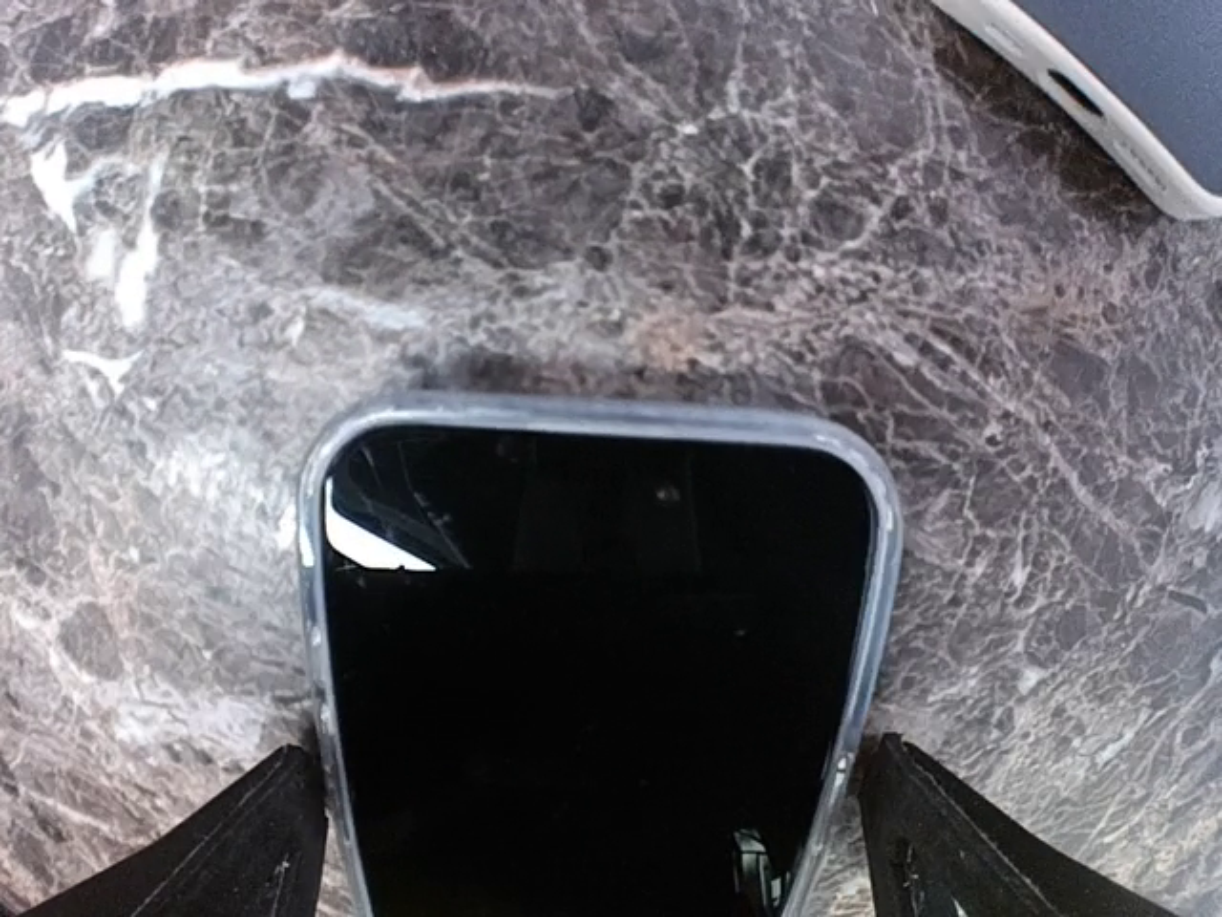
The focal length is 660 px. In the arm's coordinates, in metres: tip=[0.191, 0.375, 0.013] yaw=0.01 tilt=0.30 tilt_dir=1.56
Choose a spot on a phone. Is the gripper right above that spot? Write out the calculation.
Phone: pixel (596, 619)
Going straight down, the gripper lands at: (595, 792)
Gap right in the picture ≈ 0.000 m
Gap up in the picture ≈ 0.034 m
Picture right, in the arm's axes = (cos(yaw), sin(yaw)) = (cos(0.01), sin(0.01)) = (1.000, 0.010)
Picture up, in the arm's axes = (-sin(yaw), cos(yaw)) = (-0.010, 1.000)
Move = gap right * picture right + gap up * picture up = 0.000 * (1.000, 0.010) + 0.034 * (-0.010, 1.000) = (0.000, 0.034) m
New position = tip + move = (0.191, 0.375) + (0.000, 0.034) = (0.191, 0.409) m
Length of the move = sqrt(0.000^2 + 0.034^2) = 0.034 m
Lined up (within 0.02 m)? 0.034 >= 0.02, so no
